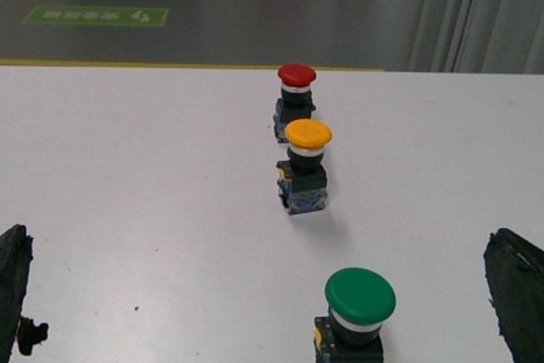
Please give the horizontal and the vertical move that line up the jaws with the green-capped button at [355, 330]. (in metres) Use signs: + is left and down.
-0.072, 0.170
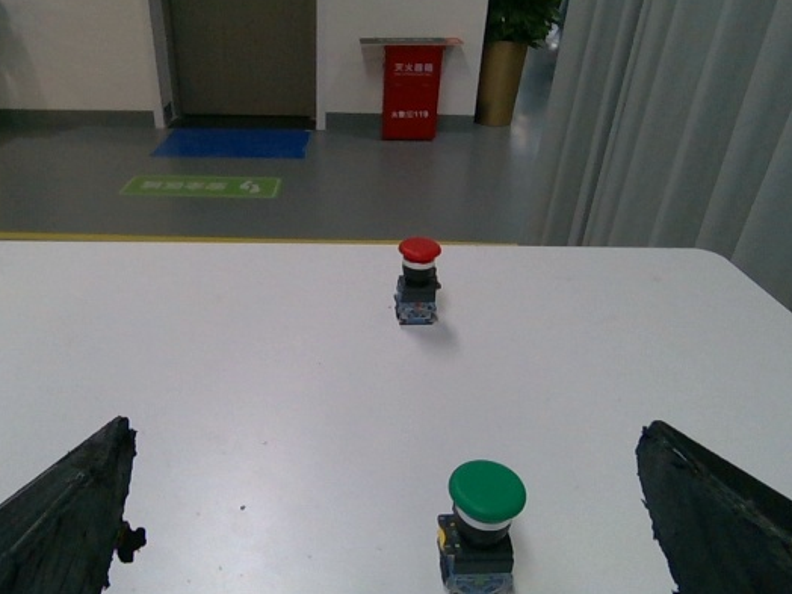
Please give the horizontal and the vertical move that line up the jaws with the green-capped button at [485, 531]. (in metres) Use signs: + is left and down.
-0.069, 0.172
